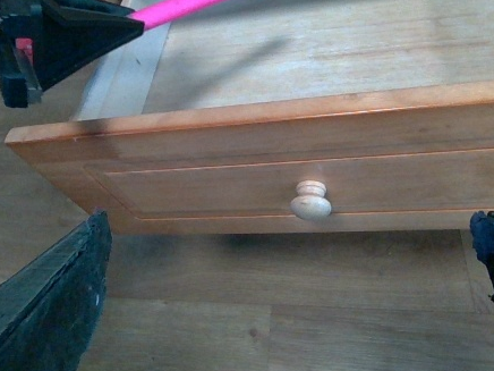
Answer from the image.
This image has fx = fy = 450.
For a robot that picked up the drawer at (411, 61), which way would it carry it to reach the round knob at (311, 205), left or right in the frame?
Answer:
Left
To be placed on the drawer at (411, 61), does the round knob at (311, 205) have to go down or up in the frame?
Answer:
Up
